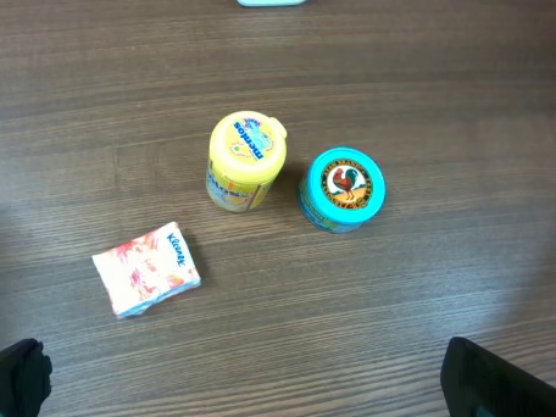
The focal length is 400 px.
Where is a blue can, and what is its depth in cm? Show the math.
Pixel: (344, 182)
Edges: (311, 221), (372, 160)
Size in pixels = √((372 - 311)² + (221 - 160)²) = 86 px
True size ≈ 7.9 cm
Depth = focal length × true size / size in pixels = 400 × 7.9 / 86 = 36.7 cm
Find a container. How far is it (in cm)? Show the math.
Pixel: (246, 162)
Edges: (209, 158), (282, 165)
Size in pixels = √((282 - 209)² + (165 - 158)²) = 73 px
True size ≈ 5.4 cm
Depth = focal length × true size / size in pixels = 400 × 5.4 / 73 = 29.6 cm
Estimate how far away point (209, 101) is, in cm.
39.5
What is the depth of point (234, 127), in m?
0.286
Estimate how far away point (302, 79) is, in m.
0.418
